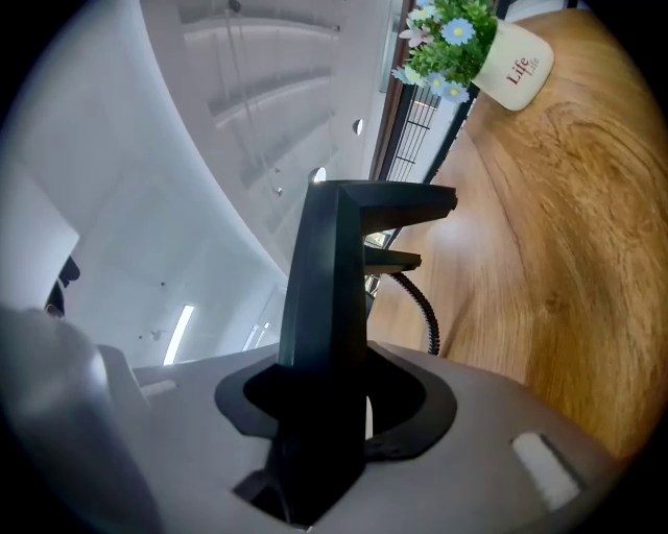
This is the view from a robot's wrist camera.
(1) What depth would a depth sensor at the camera report for the spot @ (329, 302), in centimeters? Digits only.
Solution: 8.1
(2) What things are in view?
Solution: Gripper, potted flowers, wooden surface, ribbed cable, ceiling lights
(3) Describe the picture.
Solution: A fisheye wrist view shows a black gripper beside a wood-grain surface with a pot of artificial-looking flowers on it, and a pale ceiling with lights on the left.
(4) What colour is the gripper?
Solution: The gripper is black.
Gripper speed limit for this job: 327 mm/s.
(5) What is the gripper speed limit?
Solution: The gripper speed limit is 327 mm/s.
(6) As seen in the photo, which lies farther from the camera: the surface at (450, 222) or the surface at (448, 278)?
Solution: surface at (450, 222)
